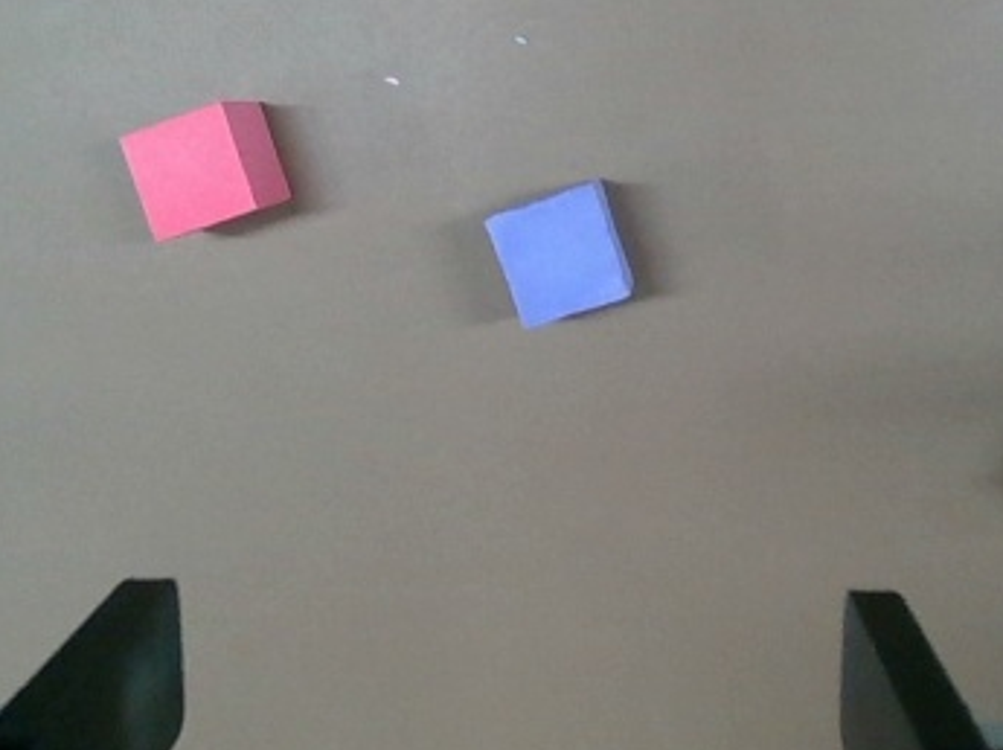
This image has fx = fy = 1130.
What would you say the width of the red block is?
7.5 centimeters or so.
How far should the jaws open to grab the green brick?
I can't find the green brick in this picture.
